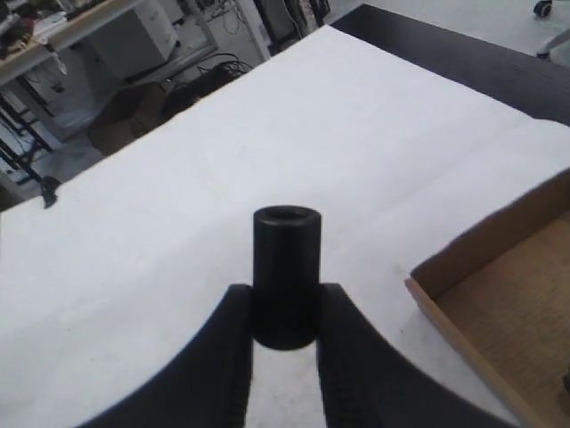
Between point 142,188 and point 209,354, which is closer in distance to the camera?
point 209,354

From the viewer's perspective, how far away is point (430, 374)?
0.285 m

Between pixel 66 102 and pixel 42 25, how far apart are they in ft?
6.123

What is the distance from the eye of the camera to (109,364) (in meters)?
0.394

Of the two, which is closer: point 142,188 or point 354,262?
point 354,262

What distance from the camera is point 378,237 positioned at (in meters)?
0.377

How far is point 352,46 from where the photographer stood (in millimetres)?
634

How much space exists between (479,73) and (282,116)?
238mm

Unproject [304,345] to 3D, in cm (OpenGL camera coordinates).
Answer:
(0.4, -3.9, -11.2)

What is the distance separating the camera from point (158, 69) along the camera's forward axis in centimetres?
300.5

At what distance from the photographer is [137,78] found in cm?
308.0

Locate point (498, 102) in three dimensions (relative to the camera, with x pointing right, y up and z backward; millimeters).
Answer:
(210, 90, -436)

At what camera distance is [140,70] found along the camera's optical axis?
309.6 cm

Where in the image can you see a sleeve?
[286,258]

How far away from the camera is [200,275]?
428 millimetres

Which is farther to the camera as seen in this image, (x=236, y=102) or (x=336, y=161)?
(x=236, y=102)

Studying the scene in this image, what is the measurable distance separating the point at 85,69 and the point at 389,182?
3.841 m

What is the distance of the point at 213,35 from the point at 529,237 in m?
2.919
